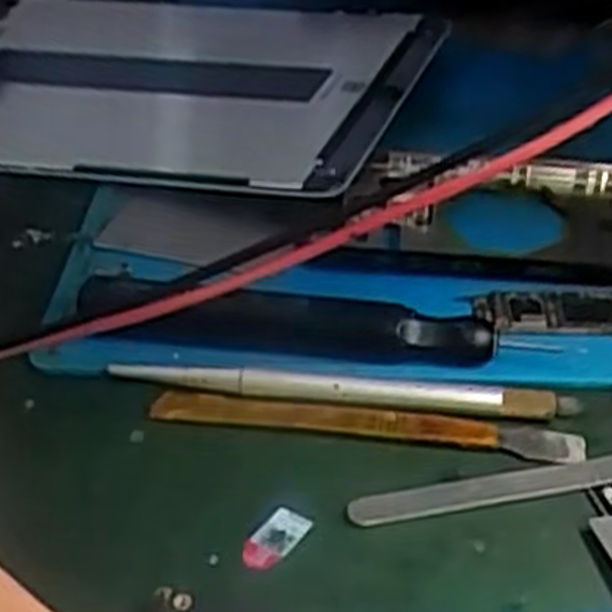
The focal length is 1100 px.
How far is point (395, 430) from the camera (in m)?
0.30
